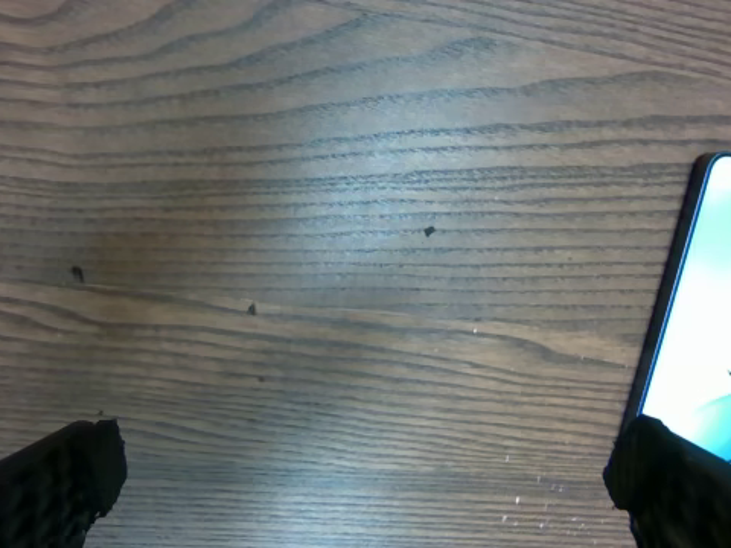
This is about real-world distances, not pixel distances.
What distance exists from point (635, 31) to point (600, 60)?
0.020 metres

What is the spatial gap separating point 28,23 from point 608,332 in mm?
269

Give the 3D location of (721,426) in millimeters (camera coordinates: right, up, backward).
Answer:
(171, -74, -241)

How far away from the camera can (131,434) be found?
20.0 cm

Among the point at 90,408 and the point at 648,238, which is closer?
the point at 90,408

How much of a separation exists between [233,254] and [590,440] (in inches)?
7.38

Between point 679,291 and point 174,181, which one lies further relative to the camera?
point 679,291

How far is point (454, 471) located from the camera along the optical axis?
9.00 inches

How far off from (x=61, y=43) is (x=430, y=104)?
0.141 meters

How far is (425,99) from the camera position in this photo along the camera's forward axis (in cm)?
20.3

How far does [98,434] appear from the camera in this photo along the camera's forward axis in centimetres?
8.6

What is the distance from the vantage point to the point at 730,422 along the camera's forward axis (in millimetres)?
241

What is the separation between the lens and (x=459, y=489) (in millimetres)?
230

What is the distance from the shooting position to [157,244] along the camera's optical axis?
7.56 inches

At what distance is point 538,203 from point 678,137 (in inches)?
2.86

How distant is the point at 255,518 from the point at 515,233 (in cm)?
16.9

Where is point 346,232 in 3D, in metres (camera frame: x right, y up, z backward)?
(-0.008, 0.017, -0.204)

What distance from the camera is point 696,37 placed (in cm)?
22.0

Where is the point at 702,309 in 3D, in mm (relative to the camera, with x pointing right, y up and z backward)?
(155, -17, -230)

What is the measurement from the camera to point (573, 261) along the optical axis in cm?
22.4

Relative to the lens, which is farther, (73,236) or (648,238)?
(648,238)
